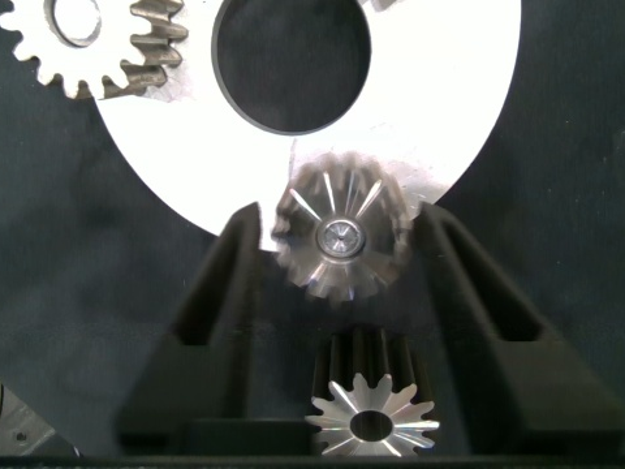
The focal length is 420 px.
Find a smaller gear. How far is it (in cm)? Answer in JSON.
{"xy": [341, 228], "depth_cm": 11.6}
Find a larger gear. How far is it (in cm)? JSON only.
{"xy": [107, 63], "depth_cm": 11.6}
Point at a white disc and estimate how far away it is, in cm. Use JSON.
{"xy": [214, 163], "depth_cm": 14.8}
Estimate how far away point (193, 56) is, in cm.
13.4
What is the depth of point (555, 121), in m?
0.136
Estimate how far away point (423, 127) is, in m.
0.136
